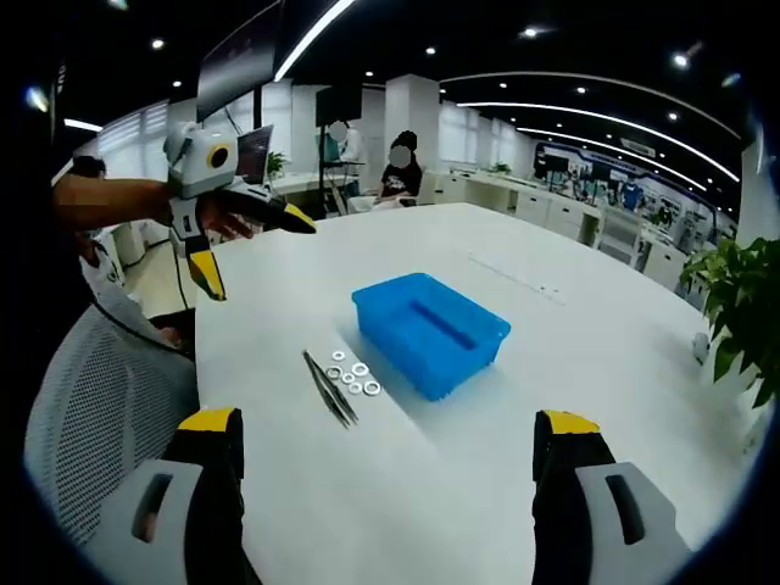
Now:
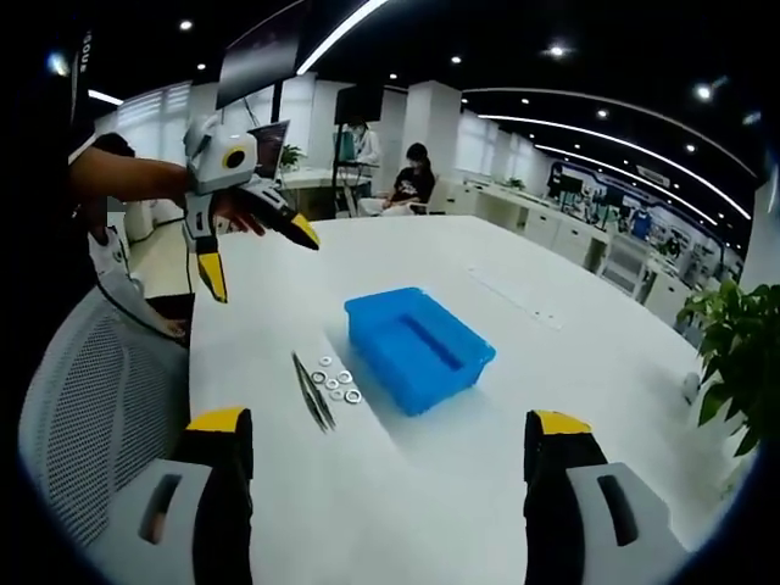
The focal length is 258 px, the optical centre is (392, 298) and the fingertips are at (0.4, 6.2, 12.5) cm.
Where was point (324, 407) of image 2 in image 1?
[343, 402]
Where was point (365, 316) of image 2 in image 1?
[374, 305]
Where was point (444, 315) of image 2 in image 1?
[454, 296]
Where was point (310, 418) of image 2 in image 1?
[329, 415]
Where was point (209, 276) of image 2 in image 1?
[202, 273]
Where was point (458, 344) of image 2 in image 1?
[471, 324]
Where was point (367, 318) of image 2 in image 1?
[376, 307]
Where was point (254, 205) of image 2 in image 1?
[241, 204]
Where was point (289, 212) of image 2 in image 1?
[279, 203]
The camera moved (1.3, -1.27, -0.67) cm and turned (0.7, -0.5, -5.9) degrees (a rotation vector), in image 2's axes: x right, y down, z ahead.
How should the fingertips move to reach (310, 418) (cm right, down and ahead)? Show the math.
Match in image 1: (329, 415)
Lens distortion: too large to triangulate
Estimated depth ≈ 23.4 cm
Right of the camera ≈ -8.5 cm
Down from the camera ≈ 12.3 cm
From the fingertips = (right, down, depth) - fingertips = (-8.5, 12.3, 23.4) - (0.4, 6.2, 12.5) = (-8.9, 6.1, 10.9) cm
Is that point where the fingertips would close? no
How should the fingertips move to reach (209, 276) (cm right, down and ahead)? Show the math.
Match in image 1: (202, 273)
Lens distortion: too large to triangulate
Estimated depth ≈ 21.1 cm
Right of the camera ≈ -18.5 cm
Down from the camera ≈ -2.2 cm
From the fingertips = (right, down, depth) - fingertips = (-18.5, -2.2, 21.1) - (0.4, 6.2, 12.5) = (-18.9, -8.4, 8.6) cm
Is that point where the fingertips would close? no
